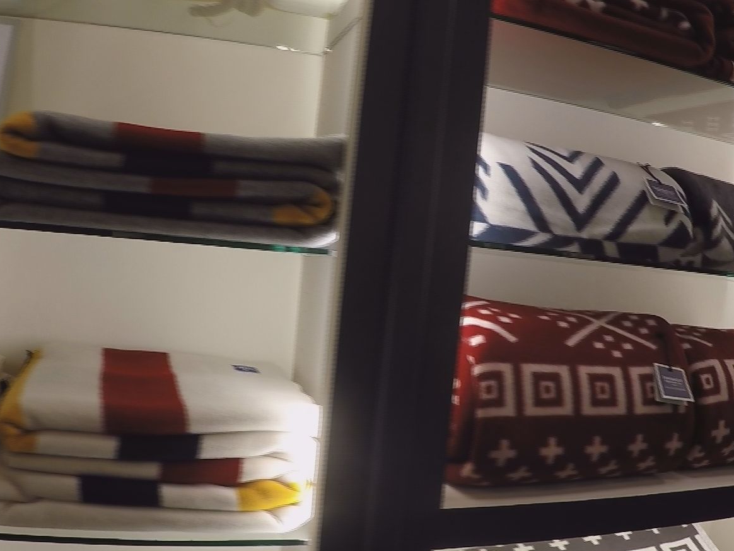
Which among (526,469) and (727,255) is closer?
(526,469)

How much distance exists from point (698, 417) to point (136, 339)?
84 centimetres

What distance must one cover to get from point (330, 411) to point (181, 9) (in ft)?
1.96

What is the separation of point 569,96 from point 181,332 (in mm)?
773

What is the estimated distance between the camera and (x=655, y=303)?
1326 mm

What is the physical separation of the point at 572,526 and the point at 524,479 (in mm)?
84

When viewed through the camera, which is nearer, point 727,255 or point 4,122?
point 4,122

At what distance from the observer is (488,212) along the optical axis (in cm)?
89

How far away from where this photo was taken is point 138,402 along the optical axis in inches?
30.5

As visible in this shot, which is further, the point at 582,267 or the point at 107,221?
the point at 582,267

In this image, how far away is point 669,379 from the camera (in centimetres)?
95

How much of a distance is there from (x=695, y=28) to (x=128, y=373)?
3.18 ft

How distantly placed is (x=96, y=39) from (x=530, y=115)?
714 millimetres

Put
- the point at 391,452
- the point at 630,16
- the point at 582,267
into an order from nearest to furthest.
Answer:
the point at 391,452
the point at 630,16
the point at 582,267

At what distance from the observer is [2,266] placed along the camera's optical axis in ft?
3.34

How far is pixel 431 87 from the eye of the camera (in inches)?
28.9

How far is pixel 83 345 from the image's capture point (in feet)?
3.26

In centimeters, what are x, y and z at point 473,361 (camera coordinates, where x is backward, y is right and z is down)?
(-84, 13, 11)

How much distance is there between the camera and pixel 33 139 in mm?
769

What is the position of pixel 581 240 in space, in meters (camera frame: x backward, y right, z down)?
(-0.95, 0.30, -0.05)

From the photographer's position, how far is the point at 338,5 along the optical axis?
2.84 ft

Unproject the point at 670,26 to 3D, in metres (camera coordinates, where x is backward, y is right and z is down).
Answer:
(-1.02, 0.46, -0.37)

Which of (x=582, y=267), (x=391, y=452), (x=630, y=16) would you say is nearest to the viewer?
(x=391, y=452)
